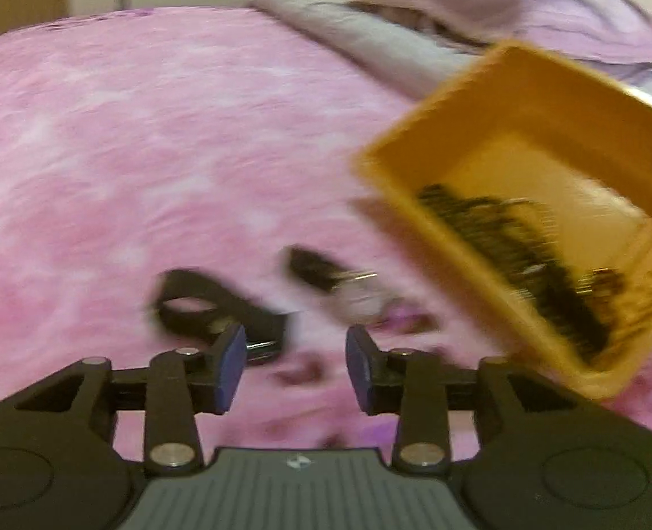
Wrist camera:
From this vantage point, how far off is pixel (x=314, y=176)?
391 mm
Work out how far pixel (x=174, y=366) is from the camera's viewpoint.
92 mm
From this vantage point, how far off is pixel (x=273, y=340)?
215 mm
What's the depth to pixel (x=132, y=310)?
224 mm
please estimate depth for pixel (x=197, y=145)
412 mm
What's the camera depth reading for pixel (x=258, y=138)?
445 mm
